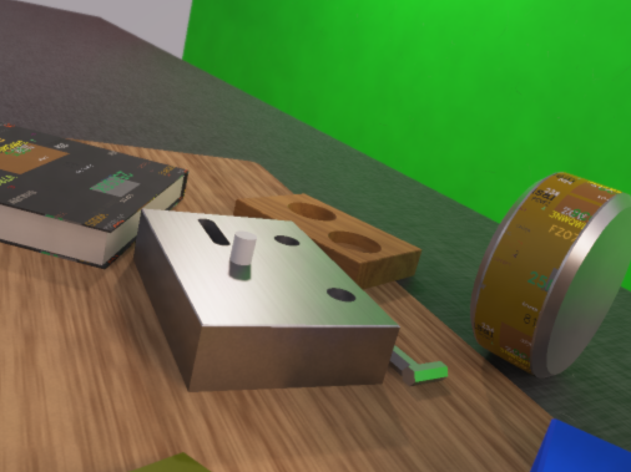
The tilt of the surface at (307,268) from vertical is 90°.
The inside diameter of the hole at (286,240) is 0.5 in.
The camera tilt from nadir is 72°.
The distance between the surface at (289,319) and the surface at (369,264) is 4.3 in.
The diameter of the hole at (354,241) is 1.2 in.
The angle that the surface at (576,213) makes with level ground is 39°.
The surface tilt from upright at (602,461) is 90°.
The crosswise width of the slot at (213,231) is 0.3 in.
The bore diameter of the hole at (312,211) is 1.2 in.
